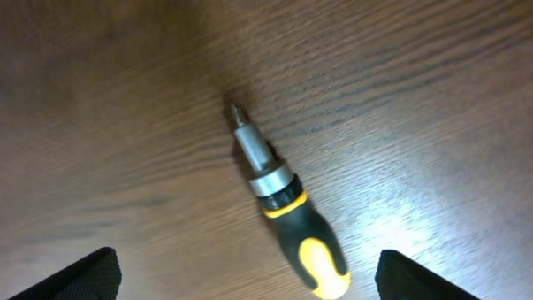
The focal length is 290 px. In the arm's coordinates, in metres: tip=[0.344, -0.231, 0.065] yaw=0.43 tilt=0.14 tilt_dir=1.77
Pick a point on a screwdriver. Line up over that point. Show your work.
Screwdriver: at (306, 235)
Where the gripper would land: (244, 181)
Offset right in the picture ≈ 0.032 m
Offset up in the picture ≈ -0.020 m
Picture right, in the arm's axes = (cos(yaw), sin(yaw)) = (cos(0.43), sin(0.43)) = (0.909, 0.417)
Picture up, in the arm's axes = (-sin(yaw), cos(yaw)) = (-0.417, 0.909)
Move = offset right × picture right + offset up × picture up = 0.032 × (0.909, 0.417) + (-0.020) × (-0.417, 0.909) = (0.037, -0.005) m
New position = tip + move = (0.344, -0.231) + (0.037, -0.005) = (0.381, -0.236) m
Length of the move = √(0.037² + (-0.005)²) = 0.037 m
Already lined up (within 0.02 m)? 0.037 ≥ 0.02, so no
